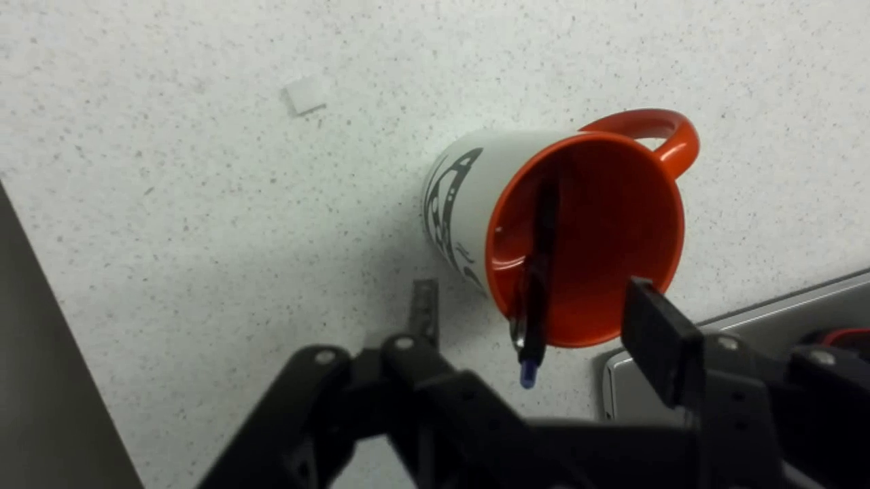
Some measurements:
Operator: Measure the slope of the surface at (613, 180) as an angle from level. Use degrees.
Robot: around 88°
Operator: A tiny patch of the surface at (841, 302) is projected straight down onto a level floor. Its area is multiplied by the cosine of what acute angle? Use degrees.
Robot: around 6°
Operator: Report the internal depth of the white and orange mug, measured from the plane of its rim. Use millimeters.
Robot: around 91mm
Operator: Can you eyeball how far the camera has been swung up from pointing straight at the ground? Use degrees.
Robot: around 20°
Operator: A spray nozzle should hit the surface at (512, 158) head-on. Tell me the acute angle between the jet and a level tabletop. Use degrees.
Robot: around 1°
